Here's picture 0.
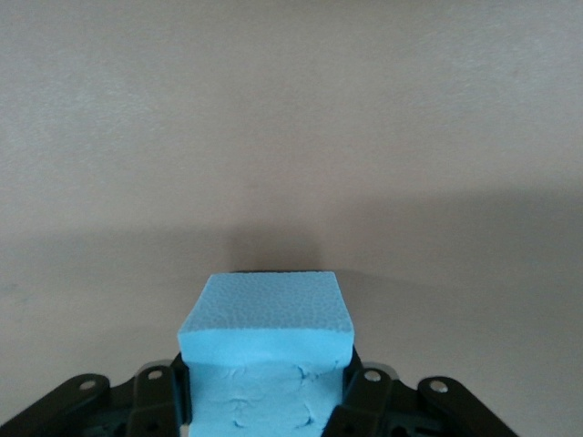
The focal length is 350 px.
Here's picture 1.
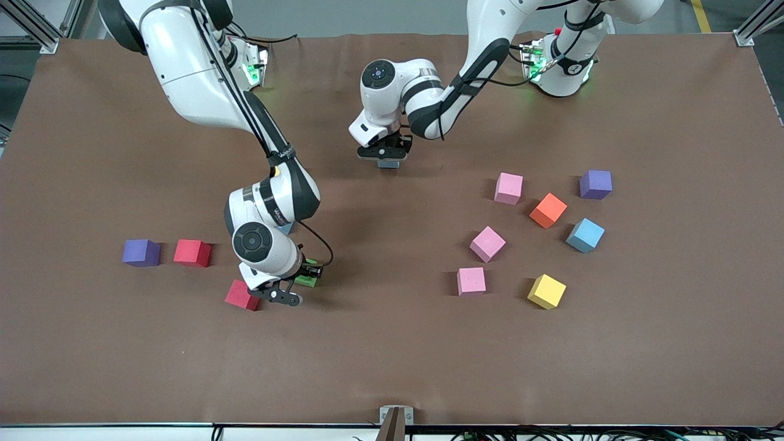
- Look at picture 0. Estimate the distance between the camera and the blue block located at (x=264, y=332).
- 0.118 metres
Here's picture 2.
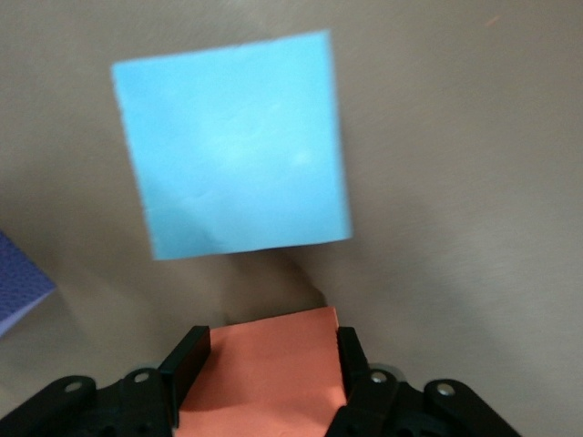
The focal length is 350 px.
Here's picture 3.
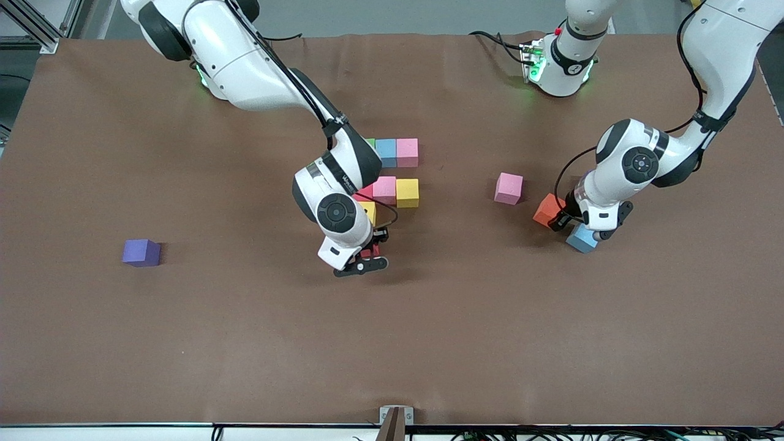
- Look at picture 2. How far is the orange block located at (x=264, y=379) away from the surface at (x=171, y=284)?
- 0.073 metres
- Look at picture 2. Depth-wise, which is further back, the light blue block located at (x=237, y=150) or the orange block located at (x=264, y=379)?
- The orange block
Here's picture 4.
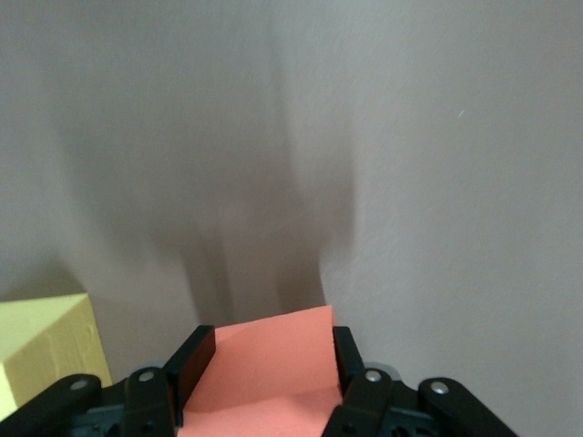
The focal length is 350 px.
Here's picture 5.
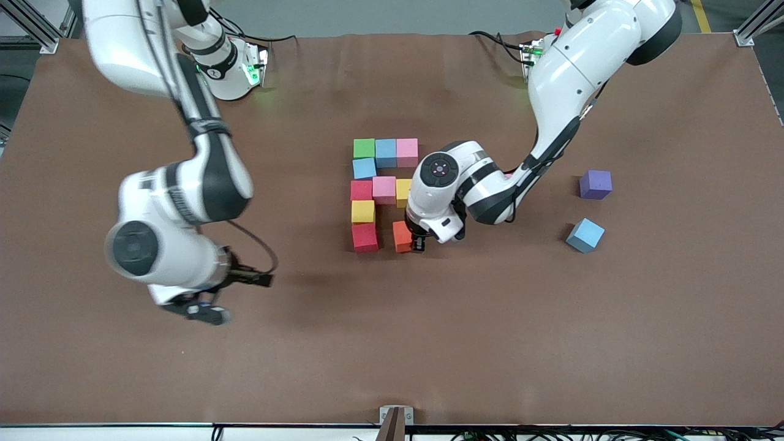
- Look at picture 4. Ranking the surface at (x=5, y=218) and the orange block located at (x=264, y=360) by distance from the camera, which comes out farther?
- The surface at (x=5, y=218)
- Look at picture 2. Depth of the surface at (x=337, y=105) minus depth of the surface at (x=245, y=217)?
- 0.047 metres
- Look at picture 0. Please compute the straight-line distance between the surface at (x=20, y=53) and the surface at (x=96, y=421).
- 0.167 metres
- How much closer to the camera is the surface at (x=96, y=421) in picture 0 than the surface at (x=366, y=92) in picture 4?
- 0.070 metres
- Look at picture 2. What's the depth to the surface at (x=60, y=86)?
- 0.154 metres
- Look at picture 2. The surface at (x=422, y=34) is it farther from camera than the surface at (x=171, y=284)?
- No
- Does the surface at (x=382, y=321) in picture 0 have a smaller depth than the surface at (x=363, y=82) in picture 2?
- No
